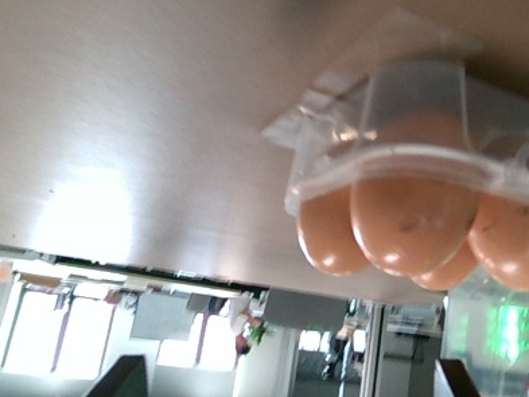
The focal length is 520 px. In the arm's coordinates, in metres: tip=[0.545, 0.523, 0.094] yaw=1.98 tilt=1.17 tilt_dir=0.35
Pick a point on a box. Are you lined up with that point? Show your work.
Box: at (341, 119)
Going straight down, the gripper lands at: (324, 164)
Offset right in the image ≈ 0.003 m
Offset up in the image ≈ -0.003 m
Image right, in the arm's axes = (cos(yaw), sin(yaw)) = (cos(1.98), sin(1.98)) = (-0.398, 0.917)
Image up, in the arm's axes = (-sin(yaw), cos(yaw)) = (-0.917, -0.398)
Move = offset right × image right + offset up × image up = 0.003 × (-0.398, 0.917) + (-0.003) × (-0.917, -0.398) = (0.002, 0.004) m
New position = tip + move = (0.545, 0.523) + (0.002, 0.004) = (0.547, 0.527) m
Length of the move = √(0.002² + 0.004²) = 0.004 m
Lined up (within 0.02 m)? 0.004 < 0.02, so yes
